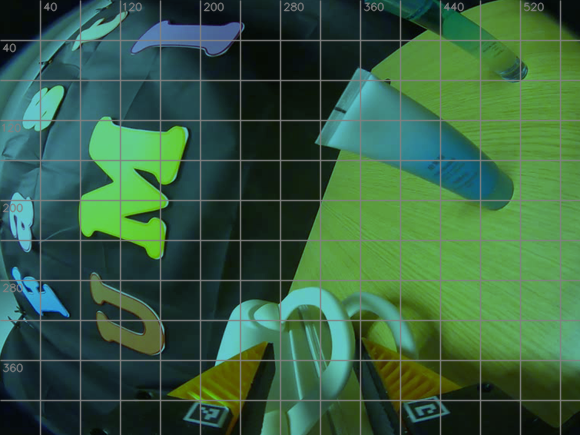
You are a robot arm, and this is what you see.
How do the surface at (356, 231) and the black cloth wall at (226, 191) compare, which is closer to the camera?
That's the surface at (356, 231).
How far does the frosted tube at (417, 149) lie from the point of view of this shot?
I'd estimate 0.103 meters.
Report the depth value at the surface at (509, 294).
Approximately 0.095 meters.
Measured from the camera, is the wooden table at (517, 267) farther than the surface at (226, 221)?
No
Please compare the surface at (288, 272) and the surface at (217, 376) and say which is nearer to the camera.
The surface at (217, 376) is closest.
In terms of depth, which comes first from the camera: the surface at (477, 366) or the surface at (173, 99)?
It's the surface at (477, 366).
